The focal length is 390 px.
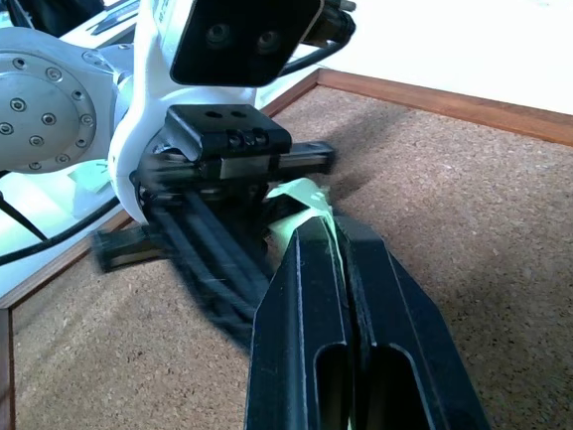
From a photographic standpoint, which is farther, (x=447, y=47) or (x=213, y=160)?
(x=447, y=47)

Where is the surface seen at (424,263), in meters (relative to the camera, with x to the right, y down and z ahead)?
(0.055, 0.019, 0.156)

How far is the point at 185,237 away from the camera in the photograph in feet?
0.354

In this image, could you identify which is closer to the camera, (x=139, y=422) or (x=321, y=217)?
(x=321, y=217)

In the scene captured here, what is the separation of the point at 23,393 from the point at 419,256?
0.199 meters

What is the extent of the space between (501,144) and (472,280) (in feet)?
0.264

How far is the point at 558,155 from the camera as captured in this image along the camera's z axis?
0.552ft

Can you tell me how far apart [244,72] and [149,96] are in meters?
0.034

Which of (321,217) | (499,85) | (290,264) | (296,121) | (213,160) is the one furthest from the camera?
(296,121)

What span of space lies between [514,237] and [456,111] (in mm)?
96

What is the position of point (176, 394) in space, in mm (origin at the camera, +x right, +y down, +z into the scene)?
(-44, 72, 157)

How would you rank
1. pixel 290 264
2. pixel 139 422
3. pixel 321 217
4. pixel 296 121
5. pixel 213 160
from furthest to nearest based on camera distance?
pixel 296 121 > pixel 139 422 > pixel 213 160 > pixel 321 217 > pixel 290 264

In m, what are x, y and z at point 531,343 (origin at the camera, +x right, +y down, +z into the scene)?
(0.077, 0.040, 0.120)

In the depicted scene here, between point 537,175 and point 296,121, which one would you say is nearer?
point 537,175

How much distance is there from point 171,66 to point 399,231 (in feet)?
0.373

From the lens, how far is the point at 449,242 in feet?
0.520

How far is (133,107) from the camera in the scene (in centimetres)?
13.9

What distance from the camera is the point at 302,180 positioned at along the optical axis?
0.126 meters

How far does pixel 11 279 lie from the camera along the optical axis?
281 millimetres

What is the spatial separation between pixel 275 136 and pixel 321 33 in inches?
1.73

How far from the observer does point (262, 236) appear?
13.5 cm

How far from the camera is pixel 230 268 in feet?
0.324

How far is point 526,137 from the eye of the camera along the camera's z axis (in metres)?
0.184
